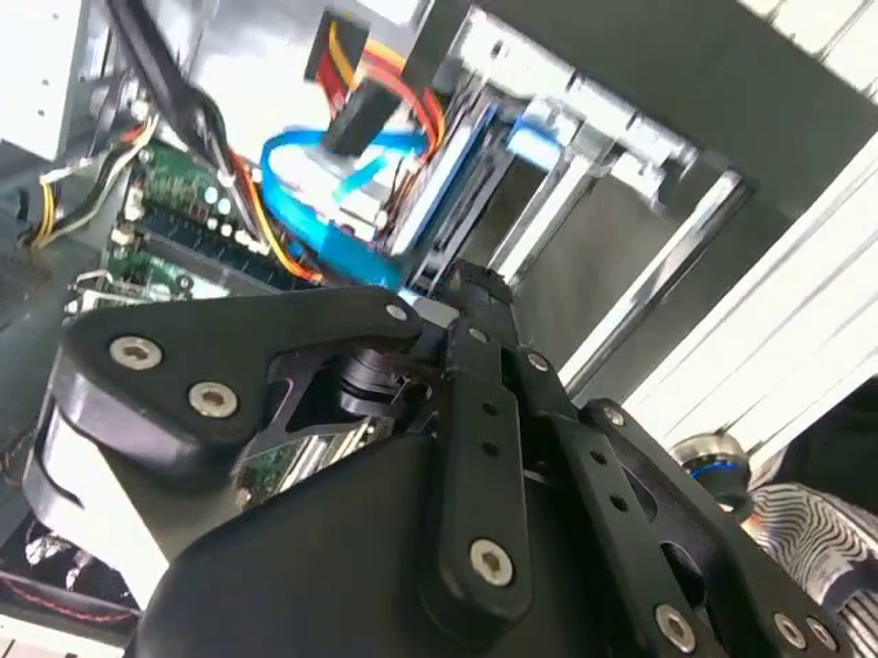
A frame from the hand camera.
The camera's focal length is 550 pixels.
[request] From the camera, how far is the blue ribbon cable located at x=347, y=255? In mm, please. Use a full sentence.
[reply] Relative to the camera, the blue ribbon cable located at x=347, y=255 sits at a depth of 155 millimetres.
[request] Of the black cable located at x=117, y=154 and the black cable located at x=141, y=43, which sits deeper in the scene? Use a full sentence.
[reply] Of the black cable located at x=117, y=154 and the black cable located at x=141, y=43, the more distant from the viewpoint is the black cable located at x=117, y=154.
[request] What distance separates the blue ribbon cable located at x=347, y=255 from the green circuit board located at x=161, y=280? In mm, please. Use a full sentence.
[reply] The vector from the blue ribbon cable located at x=347, y=255 to the green circuit board located at x=161, y=280 has a length of 264 millimetres.
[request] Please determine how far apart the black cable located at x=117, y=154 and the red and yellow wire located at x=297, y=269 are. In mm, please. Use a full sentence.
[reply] From the black cable located at x=117, y=154 to the red and yellow wire located at x=297, y=269 it is 125 millimetres.
